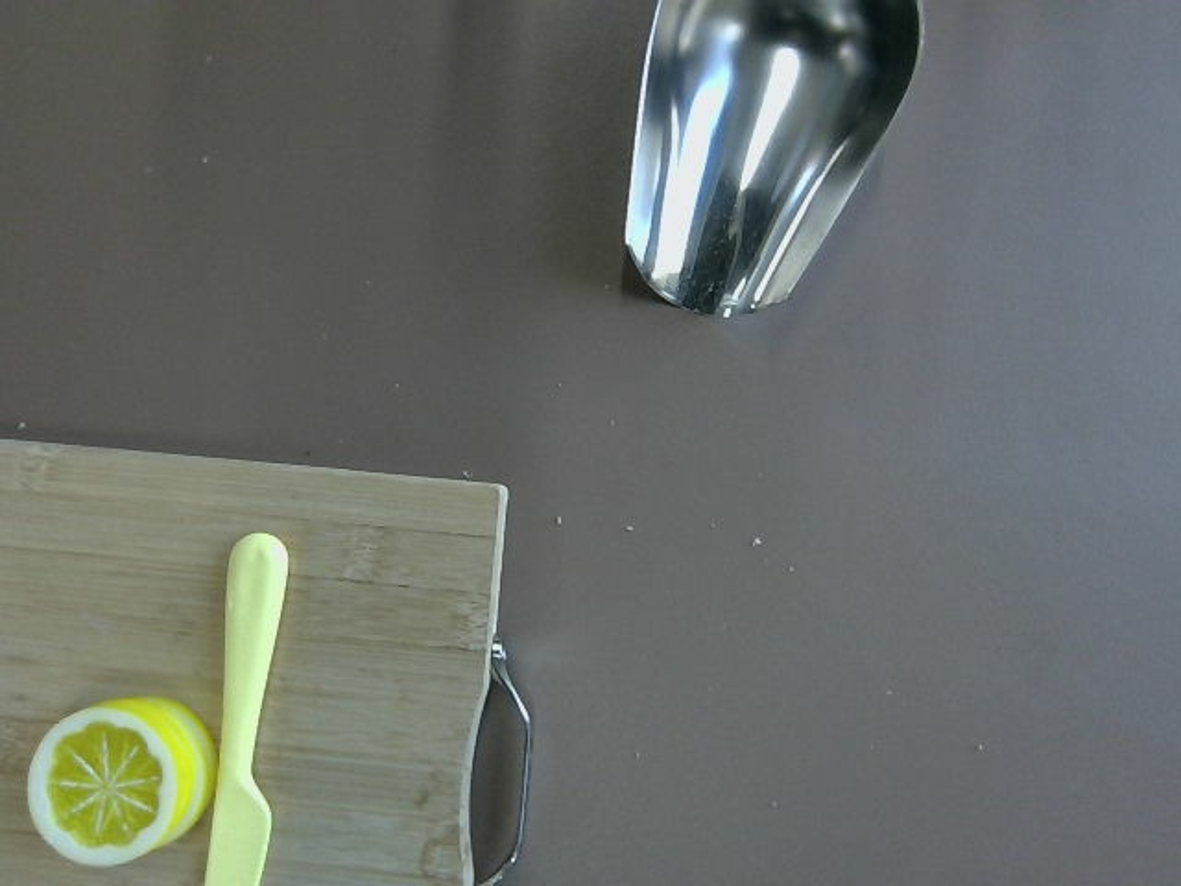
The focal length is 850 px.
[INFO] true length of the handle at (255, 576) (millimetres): 92
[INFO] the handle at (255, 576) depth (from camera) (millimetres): 328
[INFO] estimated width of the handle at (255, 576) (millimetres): 17
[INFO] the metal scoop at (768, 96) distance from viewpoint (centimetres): 33.1
